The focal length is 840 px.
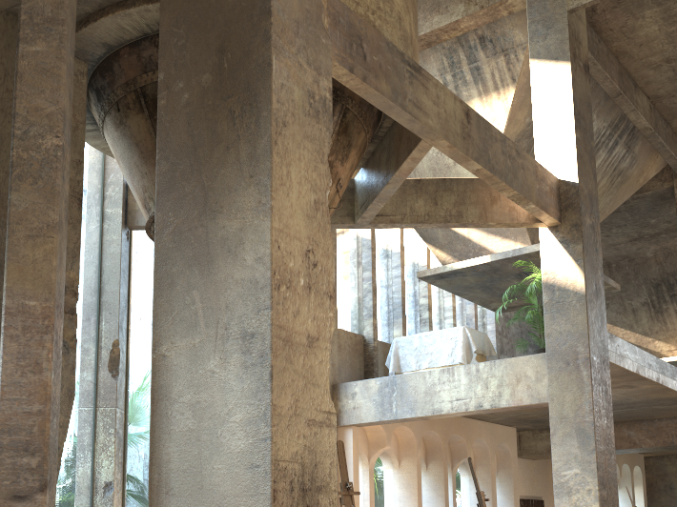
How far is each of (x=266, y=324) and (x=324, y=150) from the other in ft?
4.63

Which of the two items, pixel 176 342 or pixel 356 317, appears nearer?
pixel 176 342

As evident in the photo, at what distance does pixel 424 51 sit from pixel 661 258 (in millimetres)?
11353

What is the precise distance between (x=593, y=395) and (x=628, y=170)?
8012 mm

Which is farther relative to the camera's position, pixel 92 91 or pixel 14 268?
pixel 92 91

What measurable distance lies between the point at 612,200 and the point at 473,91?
16.6 feet

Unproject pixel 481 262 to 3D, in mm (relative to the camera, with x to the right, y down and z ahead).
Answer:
(2478, 165, 14698)

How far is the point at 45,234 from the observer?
18.6 ft

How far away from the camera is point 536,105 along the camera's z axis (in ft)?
40.6

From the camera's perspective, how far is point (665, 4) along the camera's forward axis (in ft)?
43.8

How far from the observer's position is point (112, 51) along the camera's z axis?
348 inches

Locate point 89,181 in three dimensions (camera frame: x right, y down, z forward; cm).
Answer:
(-1089, -305, 3788)

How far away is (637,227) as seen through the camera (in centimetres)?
2064

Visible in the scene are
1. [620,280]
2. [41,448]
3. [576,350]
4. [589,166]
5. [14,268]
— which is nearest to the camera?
[41,448]

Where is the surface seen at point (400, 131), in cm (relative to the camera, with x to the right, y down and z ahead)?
(72, -138, 996)

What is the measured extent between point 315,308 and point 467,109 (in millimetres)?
5149

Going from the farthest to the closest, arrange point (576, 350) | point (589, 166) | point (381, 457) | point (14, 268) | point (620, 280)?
1. point (381, 457)
2. point (620, 280)
3. point (589, 166)
4. point (576, 350)
5. point (14, 268)

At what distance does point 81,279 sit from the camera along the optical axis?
1753 inches

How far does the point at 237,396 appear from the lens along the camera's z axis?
16.6 ft

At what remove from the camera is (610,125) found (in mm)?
16166

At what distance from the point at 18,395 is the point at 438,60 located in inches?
417

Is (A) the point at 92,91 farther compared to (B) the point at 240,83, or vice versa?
(A) the point at 92,91

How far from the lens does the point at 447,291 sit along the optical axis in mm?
16239
